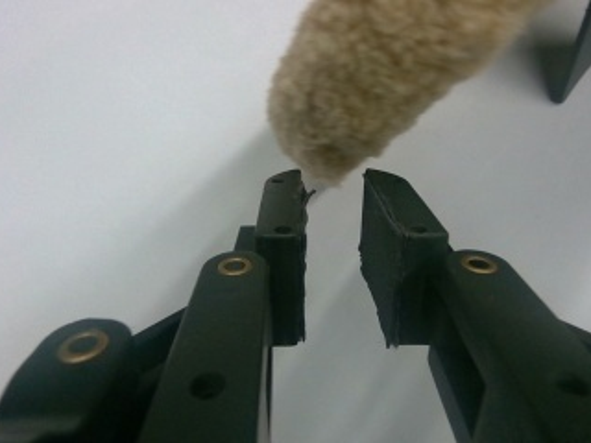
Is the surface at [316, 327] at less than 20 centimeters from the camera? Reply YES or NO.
YES
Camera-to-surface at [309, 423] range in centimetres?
That's 13.0 centimeters.
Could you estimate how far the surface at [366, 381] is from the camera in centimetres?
Roughly 13.5 centimeters from the viewpoint.
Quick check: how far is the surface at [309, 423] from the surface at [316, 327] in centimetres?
The distance is about 3.1 centimeters.
